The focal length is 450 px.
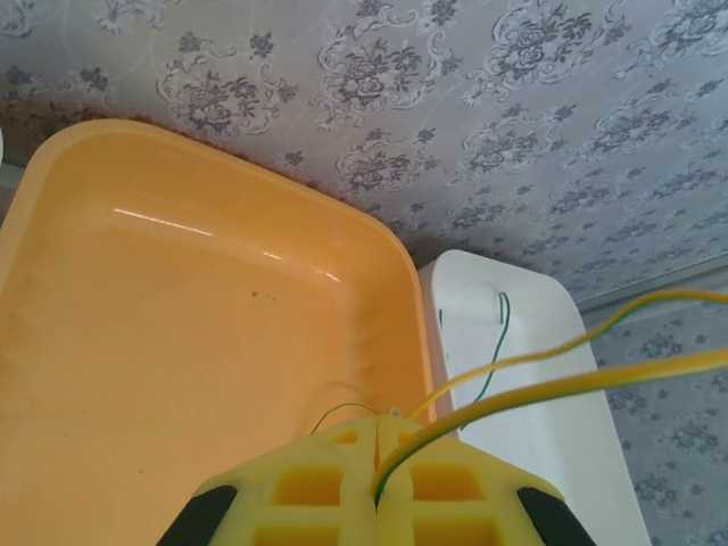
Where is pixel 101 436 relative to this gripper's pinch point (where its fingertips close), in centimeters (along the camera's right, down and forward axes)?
(-14.0, 4.9, 13.7)

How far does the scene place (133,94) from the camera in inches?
9.14

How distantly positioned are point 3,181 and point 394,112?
8.35 inches

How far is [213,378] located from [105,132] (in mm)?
152

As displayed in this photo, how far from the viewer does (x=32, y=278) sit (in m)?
0.23

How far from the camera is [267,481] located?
0.07 meters

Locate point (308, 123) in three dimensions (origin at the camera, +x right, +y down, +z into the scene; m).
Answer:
(-0.036, -0.090, 0.266)

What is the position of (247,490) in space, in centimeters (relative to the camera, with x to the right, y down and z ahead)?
(-1.7, 3.1, 6.3)

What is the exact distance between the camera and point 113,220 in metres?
0.27

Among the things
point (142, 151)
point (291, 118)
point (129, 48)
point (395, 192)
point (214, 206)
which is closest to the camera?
point (129, 48)

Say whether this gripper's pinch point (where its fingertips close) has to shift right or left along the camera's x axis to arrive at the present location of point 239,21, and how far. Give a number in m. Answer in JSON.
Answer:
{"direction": "left", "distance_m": 0.060}

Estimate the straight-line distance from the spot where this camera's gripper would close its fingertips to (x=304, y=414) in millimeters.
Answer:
233

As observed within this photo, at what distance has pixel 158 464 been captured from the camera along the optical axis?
0.794 ft

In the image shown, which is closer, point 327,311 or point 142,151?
point 142,151

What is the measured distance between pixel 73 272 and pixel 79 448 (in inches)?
3.68

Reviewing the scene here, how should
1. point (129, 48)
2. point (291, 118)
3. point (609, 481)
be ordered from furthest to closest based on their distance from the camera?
point (609, 481), point (291, 118), point (129, 48)

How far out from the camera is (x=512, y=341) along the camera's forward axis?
527 millimetres

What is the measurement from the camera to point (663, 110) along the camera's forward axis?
28.6 centimetres

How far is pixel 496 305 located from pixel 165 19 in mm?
408

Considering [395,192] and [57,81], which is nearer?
[57,81]

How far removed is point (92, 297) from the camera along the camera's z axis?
0.25 m

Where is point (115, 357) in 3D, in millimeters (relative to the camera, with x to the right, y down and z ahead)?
(-141, 47, 246)

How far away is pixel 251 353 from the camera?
302 mm

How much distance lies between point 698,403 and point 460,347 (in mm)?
354

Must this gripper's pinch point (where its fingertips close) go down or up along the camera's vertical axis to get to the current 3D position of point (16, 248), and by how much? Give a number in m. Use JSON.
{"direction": "up", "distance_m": 0.045}

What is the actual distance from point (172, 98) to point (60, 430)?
0.18 meters
